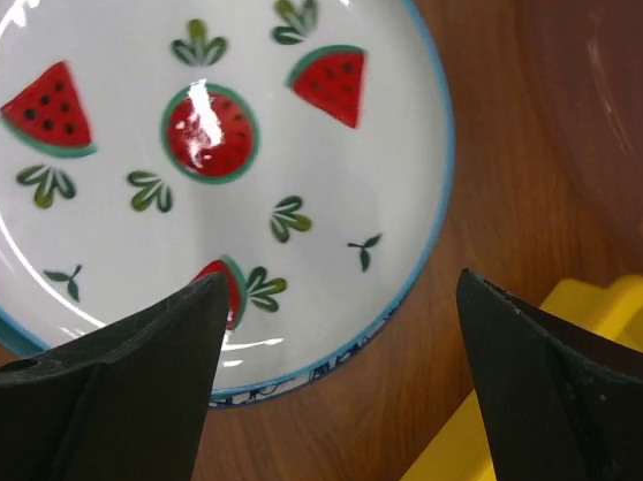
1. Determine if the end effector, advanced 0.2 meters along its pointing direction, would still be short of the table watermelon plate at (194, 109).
no
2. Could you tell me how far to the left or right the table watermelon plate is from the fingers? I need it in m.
left by 0.061
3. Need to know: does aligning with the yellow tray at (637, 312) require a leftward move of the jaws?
no
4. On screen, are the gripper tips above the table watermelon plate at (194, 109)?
no
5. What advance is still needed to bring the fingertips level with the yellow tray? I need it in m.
0.032
